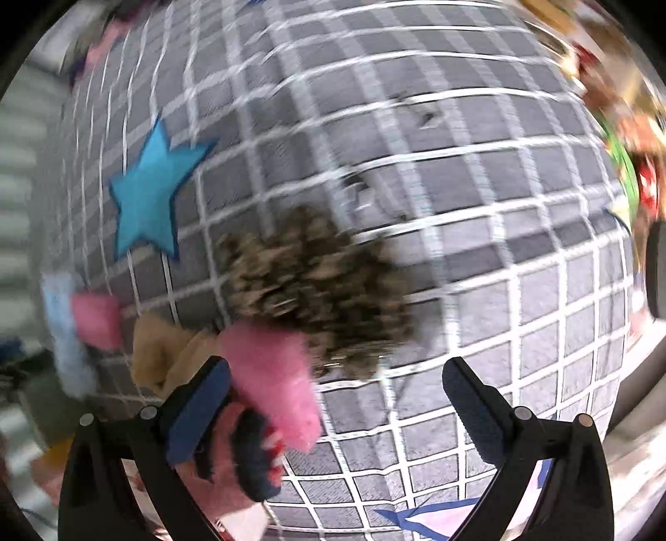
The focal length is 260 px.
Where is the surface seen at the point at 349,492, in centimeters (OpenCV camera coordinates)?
(1.1, 16.7, 15.5)

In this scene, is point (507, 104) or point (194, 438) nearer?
point (194, 438)

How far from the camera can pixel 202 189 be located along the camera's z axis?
0.149 metres

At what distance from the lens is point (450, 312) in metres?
0.134

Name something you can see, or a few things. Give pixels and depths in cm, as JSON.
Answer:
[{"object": "leopard-print scrunchie", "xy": [321, 287], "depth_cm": 13.5}]

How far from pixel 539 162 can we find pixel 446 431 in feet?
0.631

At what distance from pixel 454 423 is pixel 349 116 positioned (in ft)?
0.681

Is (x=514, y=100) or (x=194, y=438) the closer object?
(x=194, y=438)

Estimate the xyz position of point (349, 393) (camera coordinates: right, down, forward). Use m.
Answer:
(0.008, 0.067, 0.147)

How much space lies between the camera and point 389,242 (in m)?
0.135

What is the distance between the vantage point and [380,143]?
13.1cm

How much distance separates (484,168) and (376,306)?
10.6cm

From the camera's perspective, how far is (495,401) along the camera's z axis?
0.225 feet

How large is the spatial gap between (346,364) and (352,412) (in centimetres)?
3.7

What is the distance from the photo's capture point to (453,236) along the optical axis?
13.0cm

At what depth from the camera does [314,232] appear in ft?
0.452

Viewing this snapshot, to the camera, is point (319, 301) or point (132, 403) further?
point (132, 403)

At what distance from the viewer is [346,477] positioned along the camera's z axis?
0.505 ft
